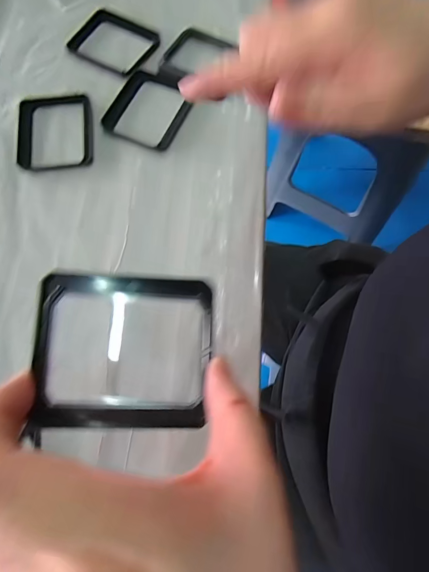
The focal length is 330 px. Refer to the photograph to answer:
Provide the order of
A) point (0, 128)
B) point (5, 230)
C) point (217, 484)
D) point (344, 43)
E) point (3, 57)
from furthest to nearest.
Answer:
point (3, 57)
point (0, 128)
point (5, 230)
point (344, 43)
point (217, 484)

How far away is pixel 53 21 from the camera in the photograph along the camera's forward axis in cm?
36.5

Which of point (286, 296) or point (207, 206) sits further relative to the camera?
point (286, 296)

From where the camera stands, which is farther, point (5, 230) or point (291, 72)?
point (5, 230)

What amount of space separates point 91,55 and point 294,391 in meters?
0.401

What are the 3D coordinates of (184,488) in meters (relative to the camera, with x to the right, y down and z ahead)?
(-0.010, 0.064, 0.105)

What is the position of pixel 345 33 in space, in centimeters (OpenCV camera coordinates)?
(5.9, -11.3, 14.9)

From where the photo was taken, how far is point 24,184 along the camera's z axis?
296 millimetres

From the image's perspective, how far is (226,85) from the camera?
0.167 metres

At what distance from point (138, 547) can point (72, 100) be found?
0.363 m

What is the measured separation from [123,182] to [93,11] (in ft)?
0.742

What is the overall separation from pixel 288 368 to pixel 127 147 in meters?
0.272

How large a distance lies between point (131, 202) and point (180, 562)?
0.257m

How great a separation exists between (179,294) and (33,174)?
228 millimetres

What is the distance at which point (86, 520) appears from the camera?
0.288 feet

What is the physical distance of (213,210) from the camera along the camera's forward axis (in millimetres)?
290

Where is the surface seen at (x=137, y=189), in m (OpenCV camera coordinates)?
(-0.068, -0.085, 0.293)

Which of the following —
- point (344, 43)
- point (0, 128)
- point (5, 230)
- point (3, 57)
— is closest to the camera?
point (344, 43)

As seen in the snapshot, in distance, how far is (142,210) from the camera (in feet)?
0.957

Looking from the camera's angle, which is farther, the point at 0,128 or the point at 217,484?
the point at 0,128

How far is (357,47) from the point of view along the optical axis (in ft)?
0.486

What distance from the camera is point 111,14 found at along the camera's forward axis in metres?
0.358

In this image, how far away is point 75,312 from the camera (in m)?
0.156
